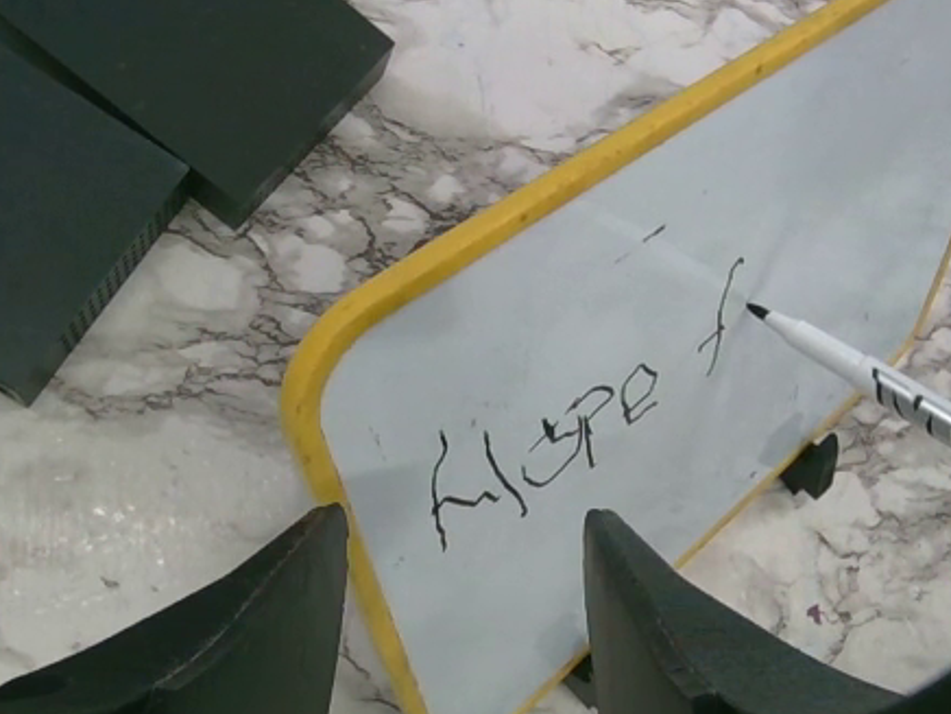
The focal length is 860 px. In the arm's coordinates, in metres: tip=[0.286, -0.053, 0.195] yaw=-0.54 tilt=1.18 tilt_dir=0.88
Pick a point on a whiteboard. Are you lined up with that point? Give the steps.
Whiteboard: pixel (561, 361)
Going straight down, the gripper lands at: (402, 558)
Offset right in the image ≈ 0.030 m
Offset up in the image ≈ 0.044 m
Image right, in the arm's axes = (cos(yaw), sin(yaw)) = (cos(-0.54), sin(-0.54)) = (0.858, -0.514)
Image up, in the arm's axes = (-sin(yaw), cos(yaw)) = (0.514, 0.858)
Move = offset right × image right + offset up × image up = 0.030 × (0.858, -0.514) + 0.044 × (0.514, 0.858) = (0.048, 0.022) m
Goal = tip + move = (0.286, -0.053) + (0.048, 0.022) = (0.334, -0.031) m
Distance to move = √(0.048² + 0.022²) = 0.053 m
Lined up (within 0.02 m)? 0.053 ≥ 0.02, so no
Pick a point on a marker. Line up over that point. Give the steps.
Marker: pixel (947, 422)
Going straight down, the gripper lands at: (402, 558)
Offset right in the image ≈ 0.138 m
Offset up in the image ≈ 0.038 m
Image right, in the arm's axes = (cos(yaw), sin(yaw)) = (cos(-0.54), sin(-0.54)) = (0.858, -0.514)
Image up, in the arm's axes = (-sin(yaw), cos(yaw)) = (0.514, 0.858)
Move = offset right × image right + offset up × image up = 0.138 × (0.858, -0.514) + 0.038 × (0.514, 0.858) = (0.138, -0.038) m
Goal = tip + move = (0.286, -0.053) + (0.138, -0.038) = (0.424, -0.091) m
Distance to move = √(0.138² + (-0.038)²) = 0.143 m
Lined up before moving (within 0.02 m)? 0.143 ≥ 0.02, so no
